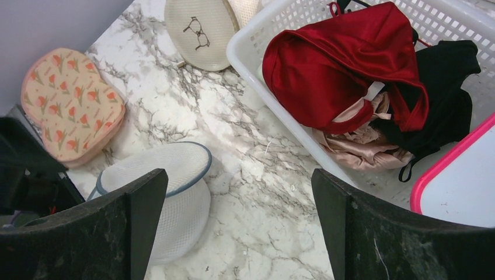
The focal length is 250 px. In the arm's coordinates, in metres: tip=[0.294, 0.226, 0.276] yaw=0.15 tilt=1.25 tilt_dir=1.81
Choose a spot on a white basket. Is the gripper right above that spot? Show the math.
White basket: at (444, 20)
Spot straight below the gripper: (286, 212)
Error right in the image ≈ 0.233 m
Error up in the image ≈ 0.228 m
Image right, in the arm's axes = (cos(yaw), sin(yaw)) = (cos(0.15), sin(0.15)) = (0.989, 0.149)
Image up, in the arm's axes = (-sin(yaw), cos(yaw)) = (-0.149, 0.989)
Move = error right × image right + error up × image up = 0.233 × (0.989, 0.149) + 0.228 × (-0.149, 0.989) = (0.196, 0.260) m
Goal = tip + move = (0.294, 0.226) + (0.196, 0.260) = (0.490, 0.486) m
Length of the move = √(0.196² + 0.260²) = 0.326 m
Lined up (within 0.02 m)? 0.326 ≥ 0.02, so no
